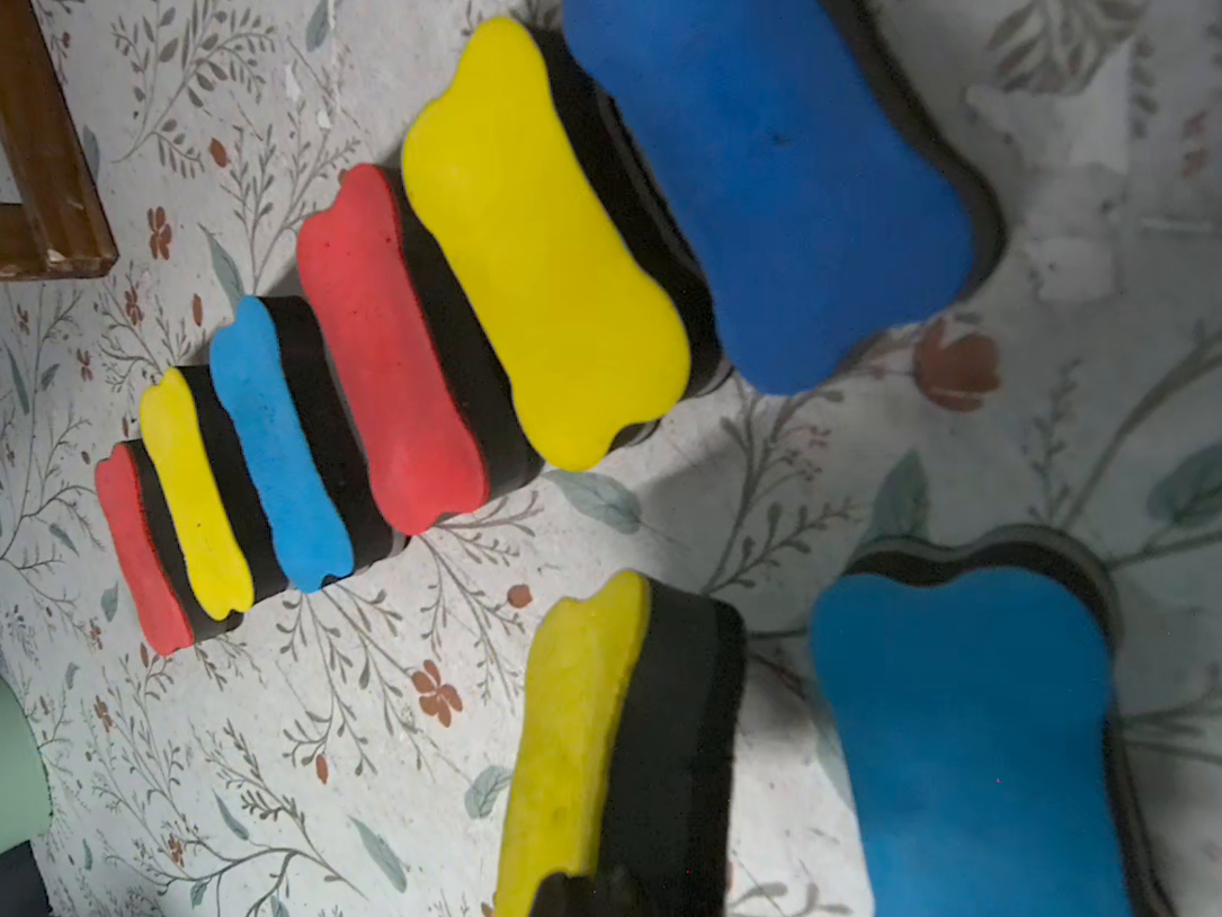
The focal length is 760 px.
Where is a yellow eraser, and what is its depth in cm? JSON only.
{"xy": [583, 328], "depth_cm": 12.9}
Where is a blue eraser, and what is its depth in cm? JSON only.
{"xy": [839, 220], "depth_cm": 9.9}
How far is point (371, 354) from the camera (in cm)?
16.4
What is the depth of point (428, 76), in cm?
16.6
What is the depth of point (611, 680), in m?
0.106
